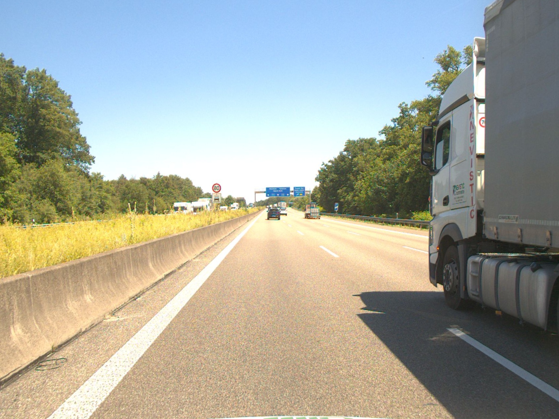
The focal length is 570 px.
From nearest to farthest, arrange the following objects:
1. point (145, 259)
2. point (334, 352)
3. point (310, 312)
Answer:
point (334, 352)
point (310, 312)
point (145, 259)

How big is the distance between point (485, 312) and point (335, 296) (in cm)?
325

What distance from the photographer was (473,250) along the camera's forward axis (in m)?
8.61

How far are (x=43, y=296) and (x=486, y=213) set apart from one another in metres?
5.73

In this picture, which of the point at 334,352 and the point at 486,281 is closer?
the point at 334,352

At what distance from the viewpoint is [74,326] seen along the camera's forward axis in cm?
684

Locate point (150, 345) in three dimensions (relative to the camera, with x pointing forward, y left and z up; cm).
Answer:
(660, 150, -150)

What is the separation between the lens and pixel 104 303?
818 centimetres

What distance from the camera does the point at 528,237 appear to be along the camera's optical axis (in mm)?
6410

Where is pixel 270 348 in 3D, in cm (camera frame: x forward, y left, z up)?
(641, 11, -150)

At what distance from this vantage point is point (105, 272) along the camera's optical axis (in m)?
8.69

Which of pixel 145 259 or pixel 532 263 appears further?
pixel 145 259

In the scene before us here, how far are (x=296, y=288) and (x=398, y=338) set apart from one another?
474 cm

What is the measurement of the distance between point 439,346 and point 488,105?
3263 mm

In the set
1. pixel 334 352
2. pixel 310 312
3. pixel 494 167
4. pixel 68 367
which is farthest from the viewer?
pixel 310 312

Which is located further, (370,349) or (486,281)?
(486,281)

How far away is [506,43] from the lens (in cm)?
715

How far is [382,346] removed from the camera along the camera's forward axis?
261 inches

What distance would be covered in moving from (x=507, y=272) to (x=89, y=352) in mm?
5051

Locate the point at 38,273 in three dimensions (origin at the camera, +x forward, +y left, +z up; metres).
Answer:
(6.41, 2.72, -0.68)

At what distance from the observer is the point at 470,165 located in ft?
27.5

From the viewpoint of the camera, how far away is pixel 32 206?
234 ft

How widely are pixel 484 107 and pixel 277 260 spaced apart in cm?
1116
